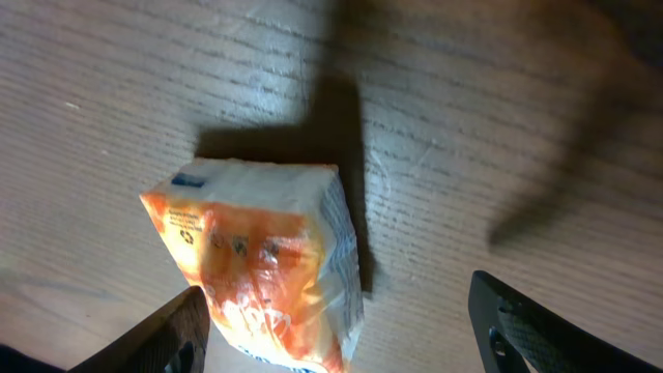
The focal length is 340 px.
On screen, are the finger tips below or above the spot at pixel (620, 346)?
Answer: Above.
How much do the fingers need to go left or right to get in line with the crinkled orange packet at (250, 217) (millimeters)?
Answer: Left: 19 millimeters.
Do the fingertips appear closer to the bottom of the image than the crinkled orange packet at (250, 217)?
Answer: Yes.
